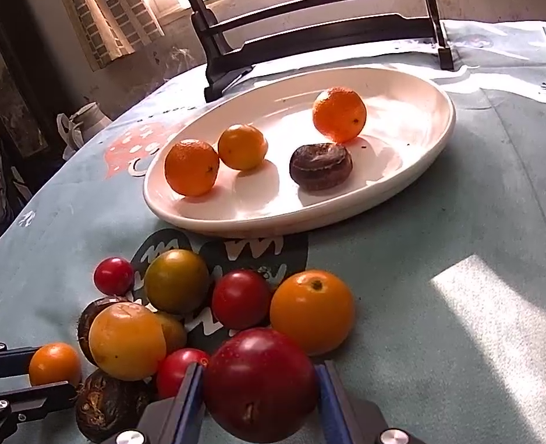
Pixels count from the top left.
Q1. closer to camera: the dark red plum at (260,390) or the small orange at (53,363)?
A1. The dark red plum.

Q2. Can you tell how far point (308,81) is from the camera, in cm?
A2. About 37.1 cm.

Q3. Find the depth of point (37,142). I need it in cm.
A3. About 146.4 cm.

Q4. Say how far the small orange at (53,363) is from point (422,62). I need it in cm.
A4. About 49.4 cm.

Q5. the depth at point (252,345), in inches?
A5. About 4.3 in.

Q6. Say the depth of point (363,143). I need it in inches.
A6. About 10.7 in.

